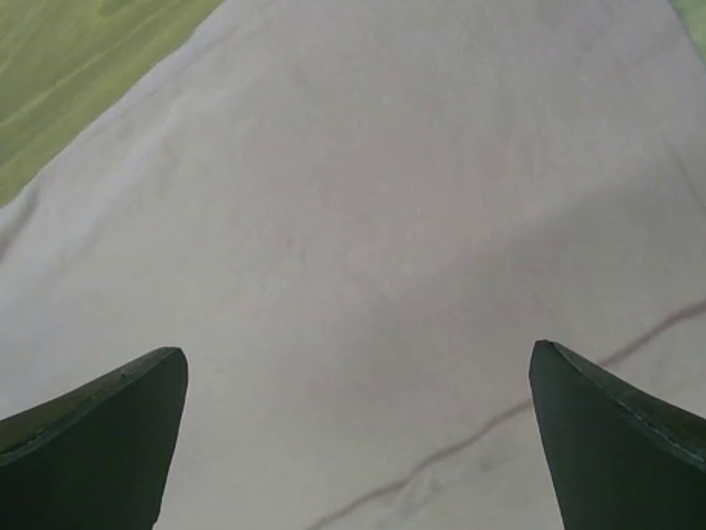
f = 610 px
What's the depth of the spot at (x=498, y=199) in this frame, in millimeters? 269 mm
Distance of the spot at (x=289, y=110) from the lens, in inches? 11.9 in
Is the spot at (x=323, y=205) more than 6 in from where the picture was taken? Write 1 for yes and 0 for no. 1
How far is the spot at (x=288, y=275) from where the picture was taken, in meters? 0.315 m
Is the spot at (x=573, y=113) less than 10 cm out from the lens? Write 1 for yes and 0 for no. 0
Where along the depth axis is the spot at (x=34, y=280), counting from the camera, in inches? 15.1 in
